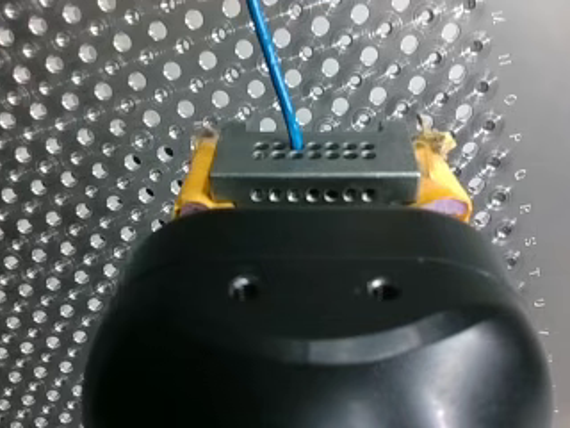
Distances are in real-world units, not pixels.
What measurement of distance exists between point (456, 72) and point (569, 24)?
5.5 cm

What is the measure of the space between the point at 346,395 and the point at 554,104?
24.9 cm

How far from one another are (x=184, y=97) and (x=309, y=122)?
68 mm

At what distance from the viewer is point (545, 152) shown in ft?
0.912

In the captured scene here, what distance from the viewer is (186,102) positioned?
0.947 ft

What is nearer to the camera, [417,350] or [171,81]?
[417,350]

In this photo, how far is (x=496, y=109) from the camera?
0.273 m

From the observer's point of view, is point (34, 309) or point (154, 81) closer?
point (154, 81)

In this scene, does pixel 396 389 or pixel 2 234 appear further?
pixel 2 234

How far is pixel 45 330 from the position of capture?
353mm

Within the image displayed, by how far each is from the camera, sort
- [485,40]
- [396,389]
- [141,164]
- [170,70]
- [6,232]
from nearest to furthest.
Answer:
[396,389], [485,40], [170,70], [141,164], [6,232]

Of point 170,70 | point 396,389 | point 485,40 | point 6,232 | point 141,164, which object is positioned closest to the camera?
point 396,389

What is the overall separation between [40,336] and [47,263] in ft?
0.186

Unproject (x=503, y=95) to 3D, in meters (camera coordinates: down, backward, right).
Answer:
(-0.060, -0.270, 0.111)

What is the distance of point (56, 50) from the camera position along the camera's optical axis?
28.5 centimetres

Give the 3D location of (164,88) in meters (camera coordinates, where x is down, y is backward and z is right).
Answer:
(-0.067, -0.286, -0.064)

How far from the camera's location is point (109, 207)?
0.315 meters

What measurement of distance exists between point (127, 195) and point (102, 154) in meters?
0.027

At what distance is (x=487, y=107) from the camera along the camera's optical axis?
0.896 ft

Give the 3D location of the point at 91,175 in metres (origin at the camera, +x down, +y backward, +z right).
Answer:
(-0.022, -0.309, -0.111)

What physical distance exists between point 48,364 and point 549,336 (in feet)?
1.056

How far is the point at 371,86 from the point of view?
0.275 metres

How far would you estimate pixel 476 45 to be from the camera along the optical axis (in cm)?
26.3
